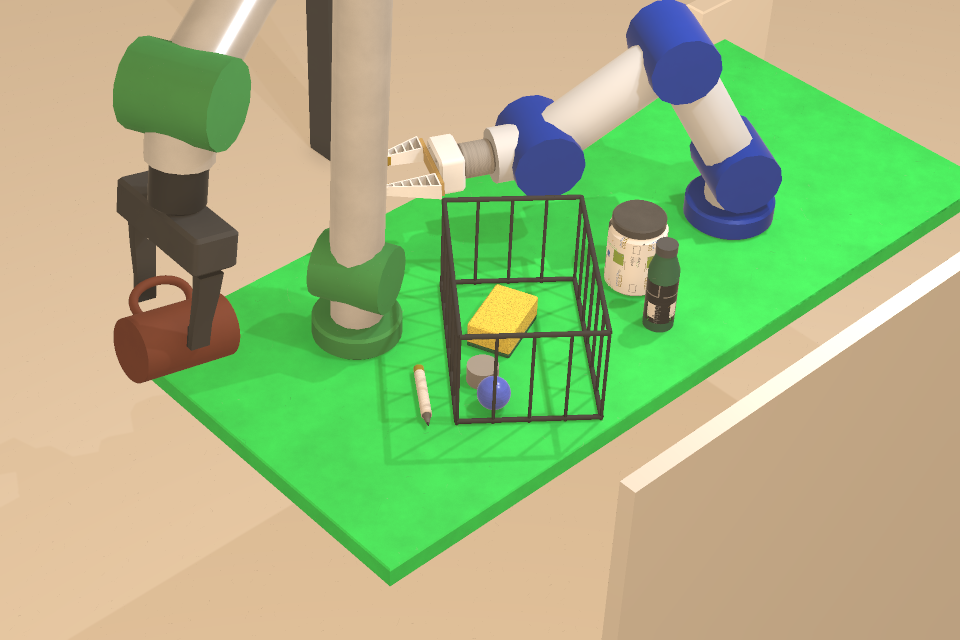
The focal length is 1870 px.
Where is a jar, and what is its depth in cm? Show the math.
Position in the image: (633, 245)
Endpoints: (617, 291), (647, 201)
Size in the image = √((647 − 617)² + (291 − 201)²) = 95 px
Actual size ≈ 13.2 cm
Distance from the camera = focal length × actual size / size in the image = 1870 × 13.2 / 95 = 259.8 cm
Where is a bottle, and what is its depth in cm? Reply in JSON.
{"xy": [662, 286], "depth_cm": 249.9}
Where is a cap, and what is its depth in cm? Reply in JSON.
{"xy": [479, 369], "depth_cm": 244.2}
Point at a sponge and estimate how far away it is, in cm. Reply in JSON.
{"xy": [503, 318], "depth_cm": 250.3}
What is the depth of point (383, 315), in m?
2.505
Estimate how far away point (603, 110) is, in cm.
254.0
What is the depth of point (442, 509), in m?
2.282
